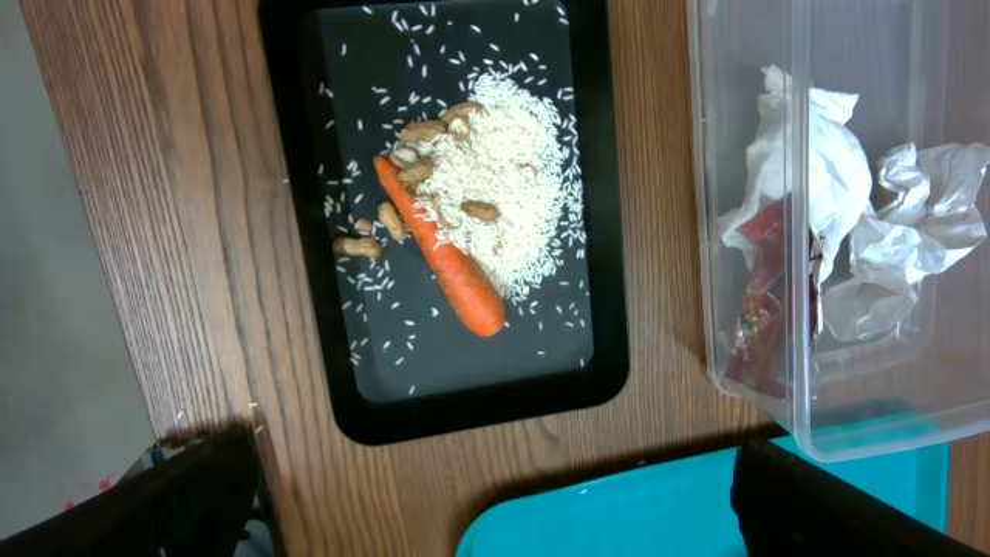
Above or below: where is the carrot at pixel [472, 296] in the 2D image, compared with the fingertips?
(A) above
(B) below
A
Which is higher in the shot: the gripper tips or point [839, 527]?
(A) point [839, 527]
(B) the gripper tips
B
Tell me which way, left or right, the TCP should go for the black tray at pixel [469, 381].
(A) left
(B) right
A
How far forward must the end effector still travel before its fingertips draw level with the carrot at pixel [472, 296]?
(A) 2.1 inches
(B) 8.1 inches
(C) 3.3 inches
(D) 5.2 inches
B
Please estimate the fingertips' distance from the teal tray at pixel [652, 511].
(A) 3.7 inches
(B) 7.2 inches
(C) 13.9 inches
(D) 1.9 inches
C
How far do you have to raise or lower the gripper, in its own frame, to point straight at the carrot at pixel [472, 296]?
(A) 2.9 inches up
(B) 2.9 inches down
B
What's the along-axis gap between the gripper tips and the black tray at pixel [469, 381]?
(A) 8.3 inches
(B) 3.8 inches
A
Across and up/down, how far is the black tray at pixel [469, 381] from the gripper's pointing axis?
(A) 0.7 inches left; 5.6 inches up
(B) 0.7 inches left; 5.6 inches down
B
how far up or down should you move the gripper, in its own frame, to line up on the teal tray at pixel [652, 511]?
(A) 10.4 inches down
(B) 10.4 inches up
A
